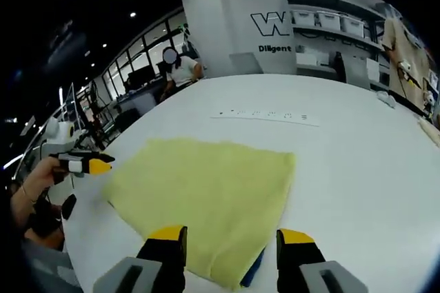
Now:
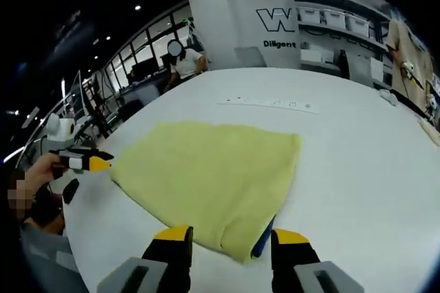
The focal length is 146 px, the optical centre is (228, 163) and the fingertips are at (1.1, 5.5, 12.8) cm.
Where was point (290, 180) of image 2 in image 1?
[284, 204]
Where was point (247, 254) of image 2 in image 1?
[237, 283]
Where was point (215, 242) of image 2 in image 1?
[205, 271]
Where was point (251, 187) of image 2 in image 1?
[243, 212]
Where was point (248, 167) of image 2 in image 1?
[240, 191]
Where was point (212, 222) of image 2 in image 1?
[204, 248]
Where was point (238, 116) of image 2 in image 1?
[232, 132]
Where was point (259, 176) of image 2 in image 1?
[251, 201]
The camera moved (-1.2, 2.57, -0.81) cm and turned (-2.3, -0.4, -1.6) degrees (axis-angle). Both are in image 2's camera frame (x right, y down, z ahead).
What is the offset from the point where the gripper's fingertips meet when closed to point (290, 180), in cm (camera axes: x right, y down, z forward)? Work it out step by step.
In image 1: (284, 204)
Lens distortion: too large to triangulate
Depth ≈ 17.3 cm
Right of the camera ≈ 8.0 cm
Down from the camera ≈ 2.3 cm
Offset = (right, down, depth) - fingertips = (8.0, 2.3, 17.3) - (1.1, 5.5, 12.8) = (6.9, -3.2, 4.5) cm
Would closing now pinch that exact spot? no
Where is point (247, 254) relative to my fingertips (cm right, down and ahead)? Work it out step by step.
In image 1: (237, 283)
Lens distortion: too large to triangulate
Depth ≈ 12.0 cm
Right of the camera ≈ 1.8 cm
Down from the camera ≈ 8.8 cm
Offset = (right, down, depth) - fingertips = (1.8, 8.8, 12.0) - (1.1, 5.5, 12.8) = (0.7, 3.3, -0.8) cm
Would closing now pinch that exact spot? no
